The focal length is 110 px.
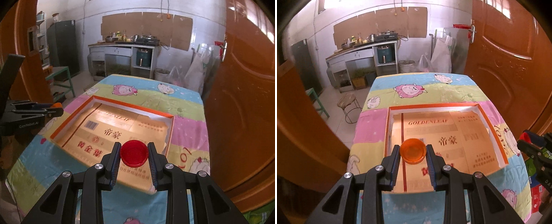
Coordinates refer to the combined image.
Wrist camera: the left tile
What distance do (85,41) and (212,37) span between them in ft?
9.048

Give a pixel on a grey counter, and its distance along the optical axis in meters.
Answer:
(122, 46), 1.459 meters

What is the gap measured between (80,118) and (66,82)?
2.359 m

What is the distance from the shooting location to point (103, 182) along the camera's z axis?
59 mm

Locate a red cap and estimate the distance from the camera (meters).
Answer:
[134,153], 0.108 meters

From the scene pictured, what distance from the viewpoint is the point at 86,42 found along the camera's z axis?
211.7cm

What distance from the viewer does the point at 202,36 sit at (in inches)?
52.99

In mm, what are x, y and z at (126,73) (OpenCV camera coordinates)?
(-189, -657, 1823)

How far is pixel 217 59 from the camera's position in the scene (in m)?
1.154

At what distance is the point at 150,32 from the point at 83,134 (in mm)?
2060

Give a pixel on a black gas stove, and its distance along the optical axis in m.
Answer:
[148, 41], 1.320 m

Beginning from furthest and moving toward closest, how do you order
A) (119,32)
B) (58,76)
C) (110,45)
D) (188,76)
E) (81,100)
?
1. (58,76)
2. (119,32)
3. (110,45)
4. (188,76)
5. (81,100)

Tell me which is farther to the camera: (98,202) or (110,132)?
(110,132)

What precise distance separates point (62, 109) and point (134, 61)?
1.686m

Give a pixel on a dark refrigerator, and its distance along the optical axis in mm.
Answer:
(63,46), 1735 mm

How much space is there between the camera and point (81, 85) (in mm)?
1941

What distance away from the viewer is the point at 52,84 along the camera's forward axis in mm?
1561

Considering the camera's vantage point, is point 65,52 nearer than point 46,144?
No

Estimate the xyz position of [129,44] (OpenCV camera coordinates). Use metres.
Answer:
(-0.117, -1.002, 1.423)

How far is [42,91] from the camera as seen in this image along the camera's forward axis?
0.269 meters

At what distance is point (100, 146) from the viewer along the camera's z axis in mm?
264
